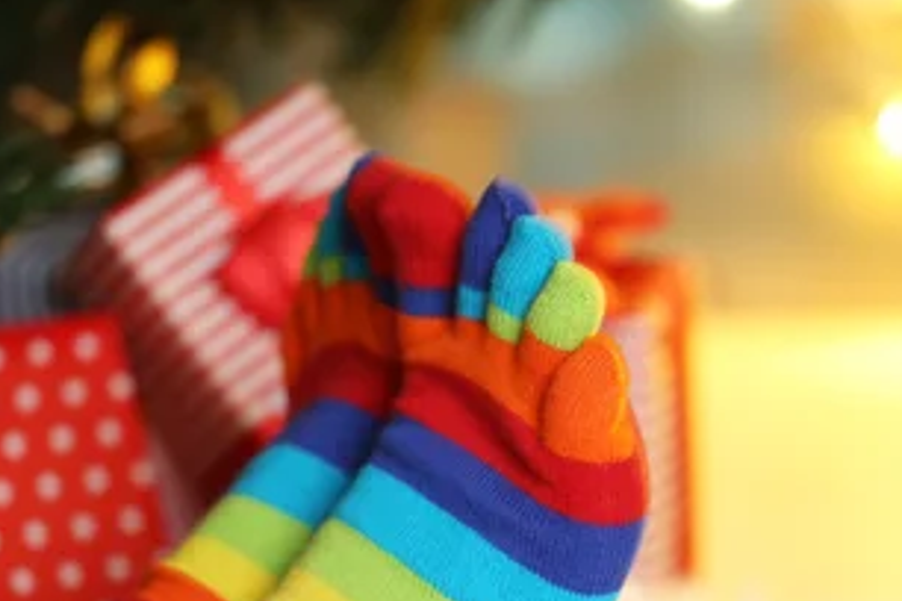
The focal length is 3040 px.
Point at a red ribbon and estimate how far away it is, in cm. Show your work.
Location: (263, 243)
Edge pixels: (222, 154), (278, 328)
Span in pixels = √((278 - 222)² + (328 - 154)²) = 183 px
True span ≈ 7.4 cm
Depth = focal length · true span / span in pixels = 3040 · 7.4 / 183 = 122.9 cm
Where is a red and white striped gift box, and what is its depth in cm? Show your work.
Location: (219, 287)
Edge pixels: (172, 534), (290, 92)
Span in pixels = √((290 - 172)² + (534 - 92)²) = 457 px
True span ≈ 19.0 cm
Depth = focal length · true span / span in pixels = 3040 · 19.0 / 457 = 126.4 cm
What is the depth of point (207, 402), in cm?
126.5
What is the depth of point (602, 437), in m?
0.94
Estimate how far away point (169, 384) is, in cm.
127.9
